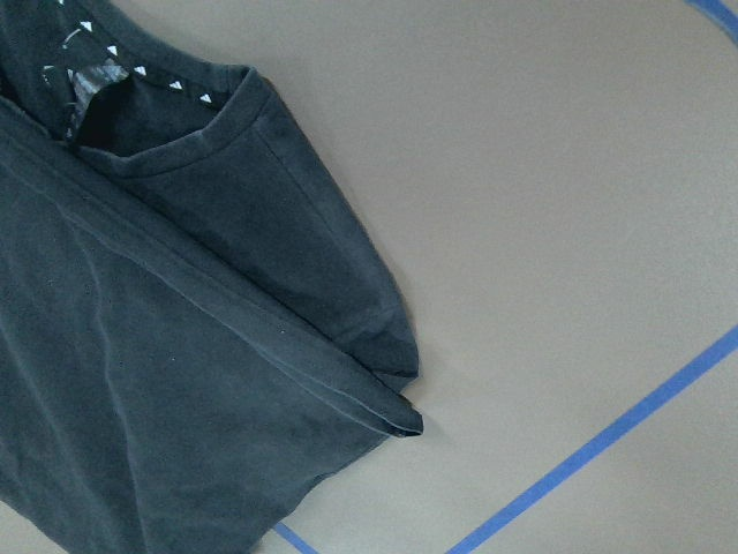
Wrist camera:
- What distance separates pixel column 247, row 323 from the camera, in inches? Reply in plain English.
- 12.5 inches or so.
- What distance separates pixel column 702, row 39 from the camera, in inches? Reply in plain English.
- 9.5 inches or so.
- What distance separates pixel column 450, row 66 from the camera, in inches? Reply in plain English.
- 10.4 inches or so.
